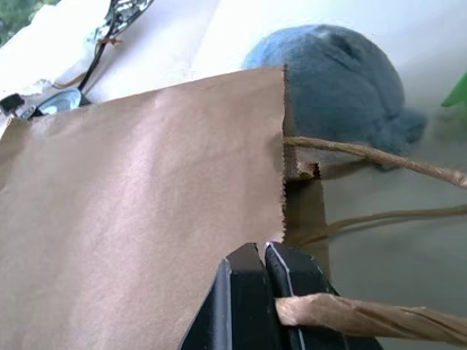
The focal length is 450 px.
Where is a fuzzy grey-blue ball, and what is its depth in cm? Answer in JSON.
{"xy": [346, 81], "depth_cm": 20.4}
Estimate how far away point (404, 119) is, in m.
0.22
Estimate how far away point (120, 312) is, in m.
0.14
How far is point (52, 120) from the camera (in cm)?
22.4
